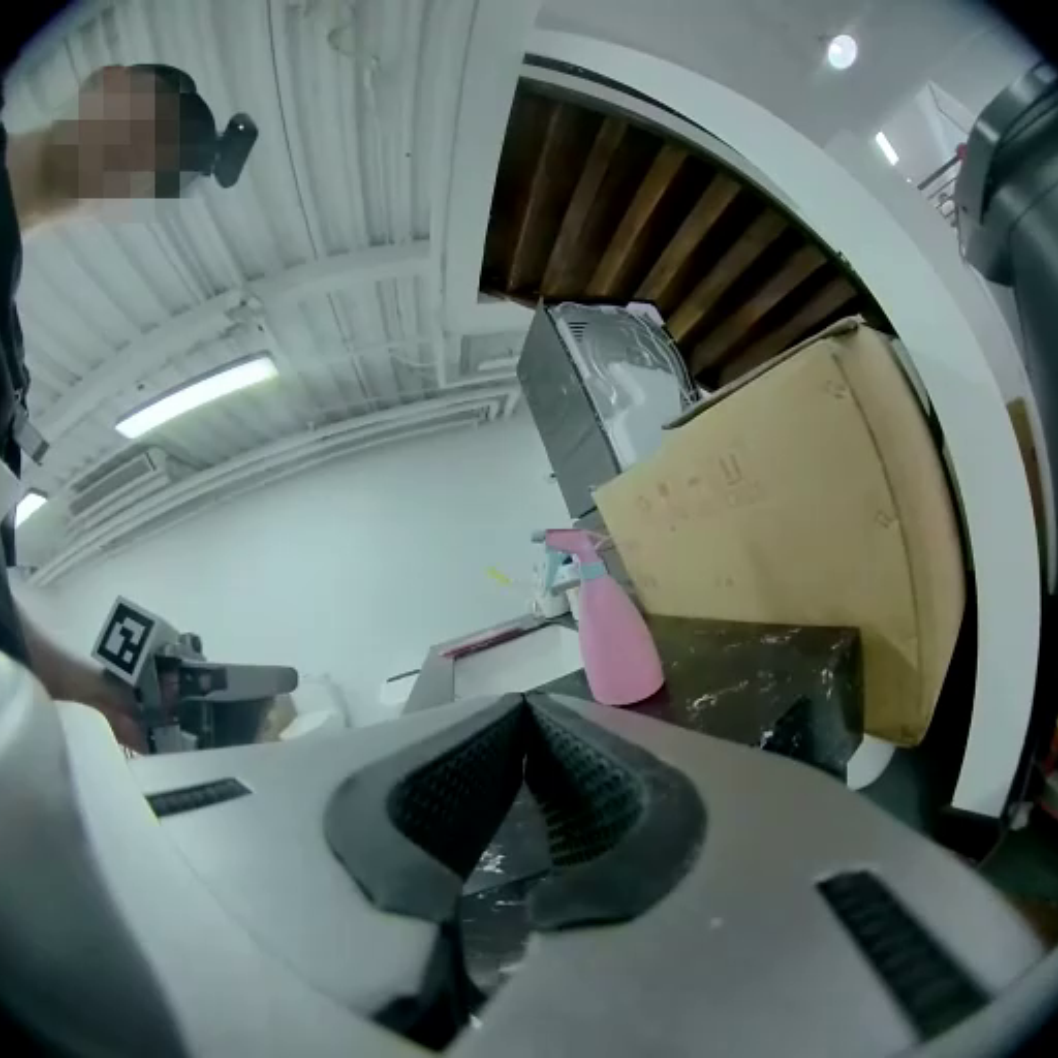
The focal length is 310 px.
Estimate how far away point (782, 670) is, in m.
0.23
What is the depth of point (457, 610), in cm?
265.5
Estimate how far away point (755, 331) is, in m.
1.57
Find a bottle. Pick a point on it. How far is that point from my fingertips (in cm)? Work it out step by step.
Where the fingertips would meet: at (509, 680), depth ≈ 10.7 cm
Bottle: at (616, 631), depth ≈ 30.5 cm
Forward = object depth - fingertip depth = 30.5 - 10.7 = 19.8 cm
Right of the fingertips ≈ 9.7 cm
Down from the fingertips ≈ 4.6 cm
Total distance = √(forward² + right² + down²) = √(19.8² + 9.7² + 4.6²) = 22.5 cm
